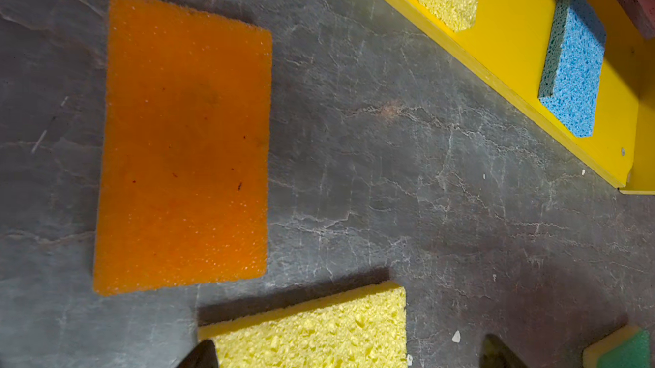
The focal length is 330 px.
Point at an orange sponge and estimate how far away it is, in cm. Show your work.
Pixel: (187, 132)
Opposite edges: (179, 285), (195, 11)
Size in pixels = sqrt((195 - 179)^2 + (285 - 11)^2) = 274 px
Real size ≈ 11.3 cm
Distance from the camera = focal length * real size / size in pixels = 330 * 11.3 / 274 = 13.6 cm
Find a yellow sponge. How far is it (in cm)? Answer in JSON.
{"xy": [311, 361], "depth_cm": 17.7}
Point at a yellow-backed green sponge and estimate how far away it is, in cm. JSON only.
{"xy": [616, 359], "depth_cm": 34.8}
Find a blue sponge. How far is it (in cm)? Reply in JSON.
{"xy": [577, 38], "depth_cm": 31.9}
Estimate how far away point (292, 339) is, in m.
0.172
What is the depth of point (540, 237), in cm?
32.0
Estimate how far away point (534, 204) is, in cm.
31.7
